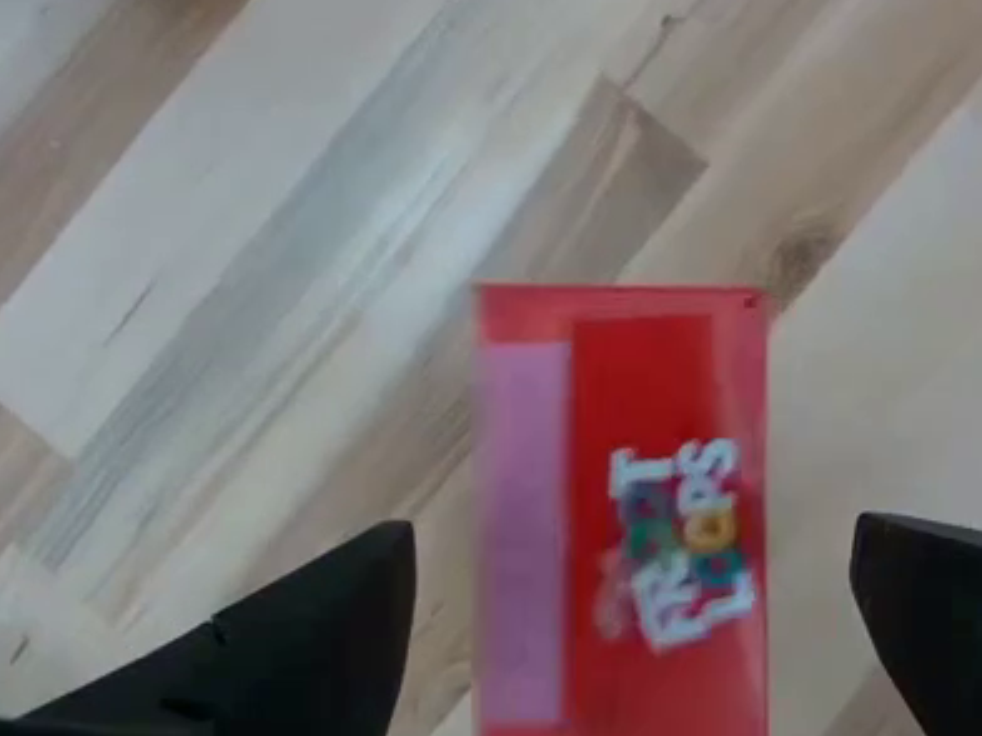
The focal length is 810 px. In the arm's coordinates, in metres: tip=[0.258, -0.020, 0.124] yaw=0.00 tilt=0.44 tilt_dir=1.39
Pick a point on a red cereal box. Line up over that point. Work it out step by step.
Red cereal box: pixel (620, 649)
Where the gripper would land: (628, 554)
Offset right in the picture ≈ -0.001 m
Offset up in the picture ≈ -0.014 m
Picture right, in the arm's axes = (cos(yaw), sin(yaw)) = (cos(0.00), sin(0.00)) = (1.000, 0.000)
Picture up, in the arm's axes = (-sin(yaw), cos(yaw)) = (0.000, 1.000)
Move = offset right * picture right + offset up * picture up = -0.001 * (1.000, 0.000) + (-0.014) * (0.000, 1.000) = (-0.001, -0.014) m
New position = tip + move = (0.258, -0.020) + (-0.001, -0.014) = (0.257, -0.034) m
Length of the move = sqrt((-0.001)^2 + (-0.014)^2) = 0.014 m
Lined up to begin with (within 0.02 m)? 0.014 < 0.02, so yes
